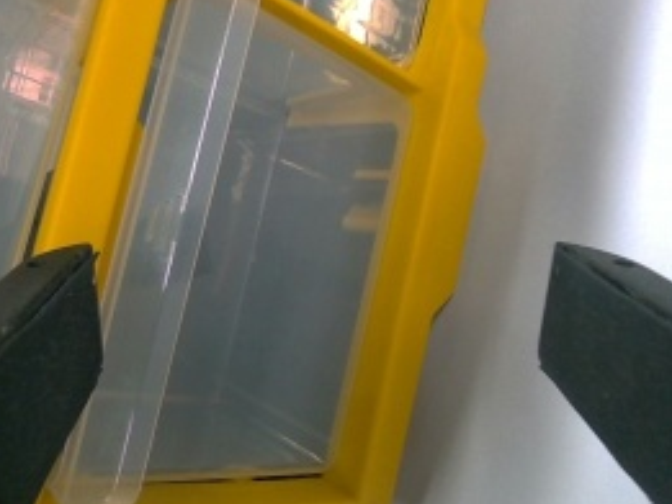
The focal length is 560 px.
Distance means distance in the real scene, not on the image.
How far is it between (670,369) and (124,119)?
100 millimetres

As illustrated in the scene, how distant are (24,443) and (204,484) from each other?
76mm

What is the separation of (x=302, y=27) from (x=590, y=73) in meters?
0.080

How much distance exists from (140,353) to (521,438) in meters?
0.102

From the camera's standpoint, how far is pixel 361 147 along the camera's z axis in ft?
0.524

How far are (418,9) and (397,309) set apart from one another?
0.300 ft

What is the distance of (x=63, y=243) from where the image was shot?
0.338ft

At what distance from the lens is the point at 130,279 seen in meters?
0.110

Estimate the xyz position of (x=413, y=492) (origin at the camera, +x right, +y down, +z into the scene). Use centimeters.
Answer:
(2.2, 7.2, 17.3)

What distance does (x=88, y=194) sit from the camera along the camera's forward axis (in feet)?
0.345

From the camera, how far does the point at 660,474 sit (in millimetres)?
80

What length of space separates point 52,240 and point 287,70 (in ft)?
0.238

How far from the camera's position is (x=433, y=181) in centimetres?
16.3

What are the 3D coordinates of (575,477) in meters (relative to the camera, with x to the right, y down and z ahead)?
(0.057, 0.054, 0.143)

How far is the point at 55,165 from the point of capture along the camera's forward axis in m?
0.106

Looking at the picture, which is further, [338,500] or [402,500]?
[402,500]

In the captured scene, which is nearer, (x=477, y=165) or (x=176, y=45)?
(x=176, y=45)

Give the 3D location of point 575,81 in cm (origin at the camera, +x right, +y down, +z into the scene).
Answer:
(6.5, -4.8, 16.3)

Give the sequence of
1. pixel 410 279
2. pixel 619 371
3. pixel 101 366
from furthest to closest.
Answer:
pixel 410 279
pixel 101 366
pixel 619 371

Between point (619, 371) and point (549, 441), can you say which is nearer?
point (619, 371)

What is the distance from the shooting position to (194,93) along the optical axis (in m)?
0.113

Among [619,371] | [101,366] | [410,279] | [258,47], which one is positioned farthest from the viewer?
[410,279]

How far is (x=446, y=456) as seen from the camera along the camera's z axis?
0.550 feet
